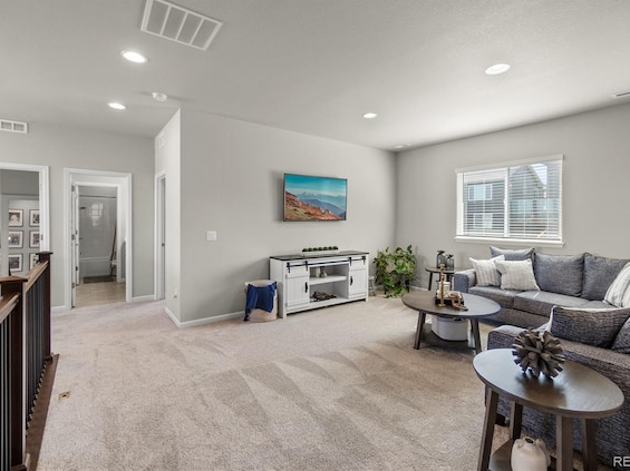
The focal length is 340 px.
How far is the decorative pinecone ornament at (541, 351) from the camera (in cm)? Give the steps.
Endpoints: (512, 354), (564, 354)
True span ≈ 24.8 cm
Span in pixels = 564 - 512 = 52 px
Distance from the camera = focal length · true span / span in pixels = 340 · 24.8 / 52 = 162.2 cm
